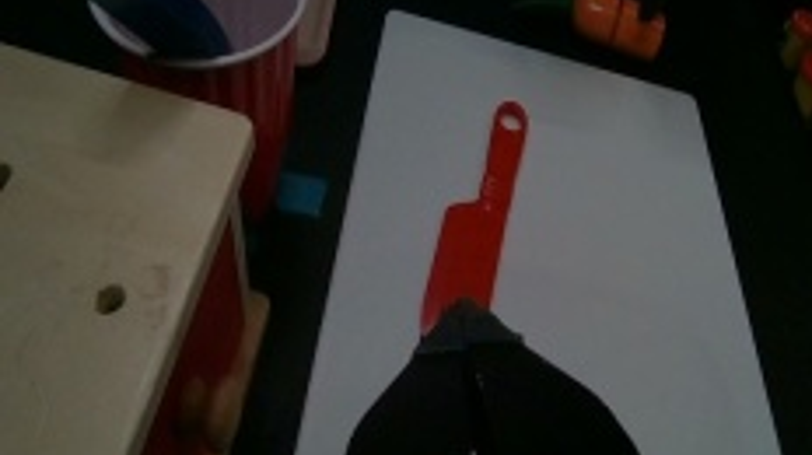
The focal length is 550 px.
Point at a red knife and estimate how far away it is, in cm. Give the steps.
Pixel: (467, 253)
Opposite edges: (447, 213), (501, 225)
Apparent span = sqrt((501 - 447)**2 + (225 - 213)**2) = 55 px
True span ~ 3.6 cm
Distance = focal length * true span / apparent span = 550 * 3.6 / 55 = 36.0 cm
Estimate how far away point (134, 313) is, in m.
0.171
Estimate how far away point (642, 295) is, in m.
0.365
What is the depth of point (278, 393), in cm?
28.6
